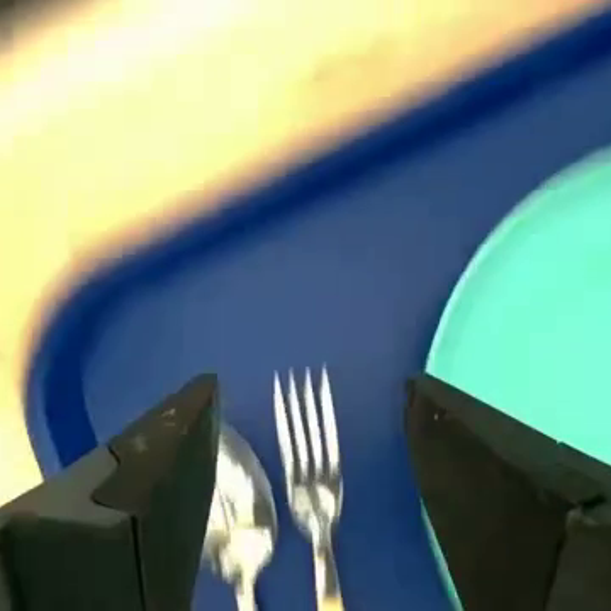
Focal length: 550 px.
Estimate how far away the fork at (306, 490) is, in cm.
24.9
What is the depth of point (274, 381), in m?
0.251
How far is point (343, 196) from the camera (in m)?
0.266
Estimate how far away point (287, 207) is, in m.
0.263
